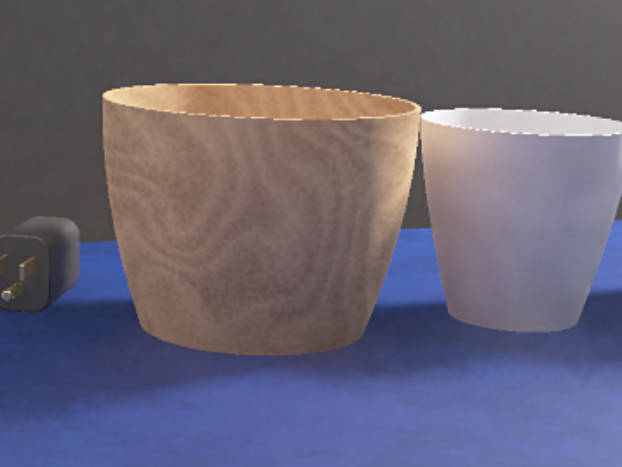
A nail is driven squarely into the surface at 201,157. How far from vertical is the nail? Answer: 85 deg
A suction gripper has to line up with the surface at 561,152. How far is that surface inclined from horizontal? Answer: 85 deg
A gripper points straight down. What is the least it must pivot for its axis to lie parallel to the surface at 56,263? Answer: 0 deg
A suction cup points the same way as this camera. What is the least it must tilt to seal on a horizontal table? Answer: 79 deg
